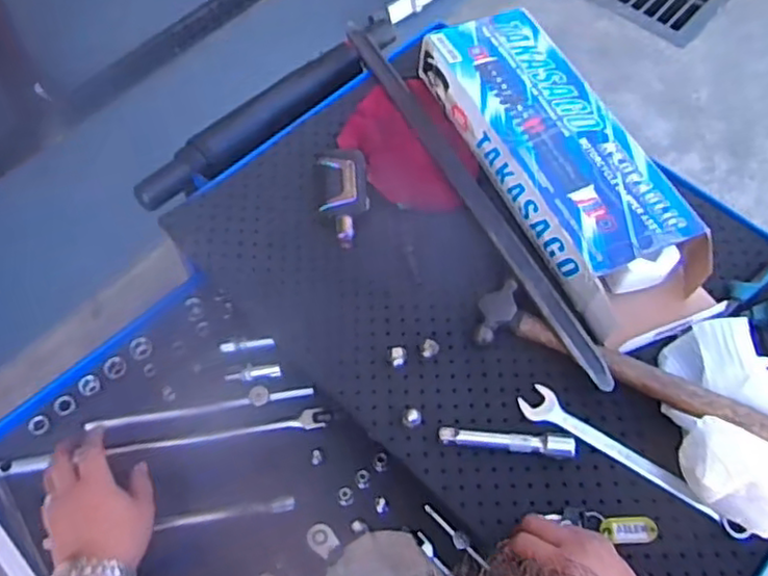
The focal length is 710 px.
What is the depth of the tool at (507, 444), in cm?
66.6
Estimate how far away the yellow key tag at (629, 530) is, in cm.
63.1
